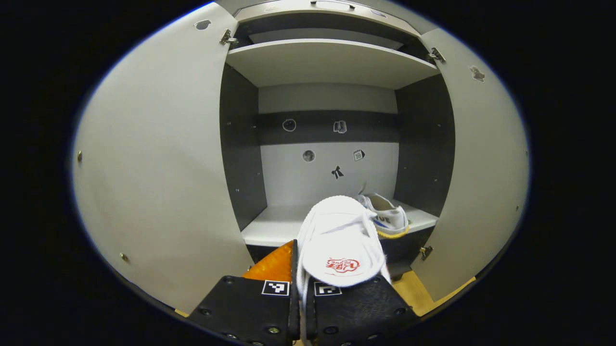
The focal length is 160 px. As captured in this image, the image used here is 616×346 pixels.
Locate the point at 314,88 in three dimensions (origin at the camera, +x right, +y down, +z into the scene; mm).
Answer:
(25, -315, 423)

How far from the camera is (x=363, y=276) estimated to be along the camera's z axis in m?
0.069

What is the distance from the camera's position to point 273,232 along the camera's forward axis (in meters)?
0.308

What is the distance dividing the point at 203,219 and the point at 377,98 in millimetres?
589

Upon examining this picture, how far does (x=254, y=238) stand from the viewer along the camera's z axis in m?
0.277

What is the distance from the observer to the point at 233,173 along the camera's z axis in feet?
0.933

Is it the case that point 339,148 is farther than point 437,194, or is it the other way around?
point 339,148

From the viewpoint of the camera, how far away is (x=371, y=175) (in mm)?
516

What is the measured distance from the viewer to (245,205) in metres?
0.343

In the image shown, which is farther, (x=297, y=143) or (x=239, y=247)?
(x=297, y=143)

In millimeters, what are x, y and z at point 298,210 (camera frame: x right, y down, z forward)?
(-29, 132, 485)

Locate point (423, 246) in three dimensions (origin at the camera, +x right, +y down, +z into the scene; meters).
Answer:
(0.314, 0.218, 0.282)

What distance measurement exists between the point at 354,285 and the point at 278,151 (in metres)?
0.470

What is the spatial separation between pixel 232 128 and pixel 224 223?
20.6 centimetres

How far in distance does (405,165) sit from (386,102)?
0.259 meters

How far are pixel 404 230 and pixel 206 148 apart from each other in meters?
0.356

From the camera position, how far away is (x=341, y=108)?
44.5 centimetres

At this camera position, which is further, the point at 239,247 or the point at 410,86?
the point at 410,86

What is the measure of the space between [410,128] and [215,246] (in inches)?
22.93

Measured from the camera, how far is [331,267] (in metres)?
0.084

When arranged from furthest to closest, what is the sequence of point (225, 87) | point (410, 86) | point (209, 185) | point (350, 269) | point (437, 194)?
point (410, 86) > point (437, 194) > point (225, 87) > point (209, 185) > point (350, 269)

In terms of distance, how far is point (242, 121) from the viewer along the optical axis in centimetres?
32.5

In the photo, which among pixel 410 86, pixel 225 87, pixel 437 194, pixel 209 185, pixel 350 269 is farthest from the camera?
pixel 410 86
